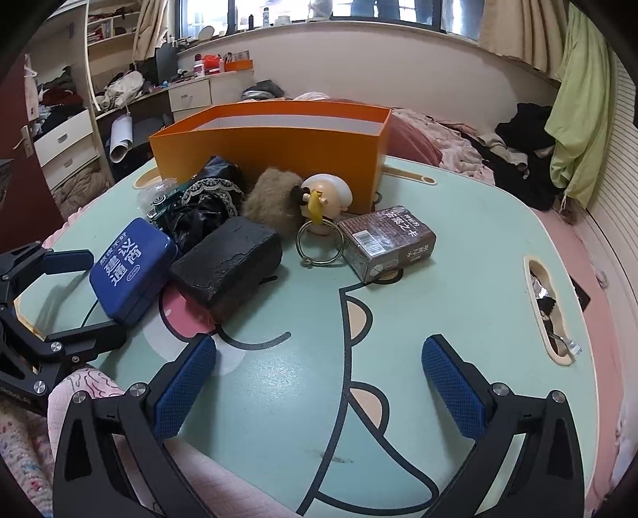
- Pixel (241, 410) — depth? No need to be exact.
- 10 centimeters
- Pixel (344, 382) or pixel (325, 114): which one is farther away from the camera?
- Pixel (325, 114)
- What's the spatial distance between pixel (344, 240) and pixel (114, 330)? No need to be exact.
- 15 centimeters
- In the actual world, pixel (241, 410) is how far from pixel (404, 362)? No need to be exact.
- 8 centimeters
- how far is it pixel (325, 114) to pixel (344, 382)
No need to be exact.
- 29 centimeters
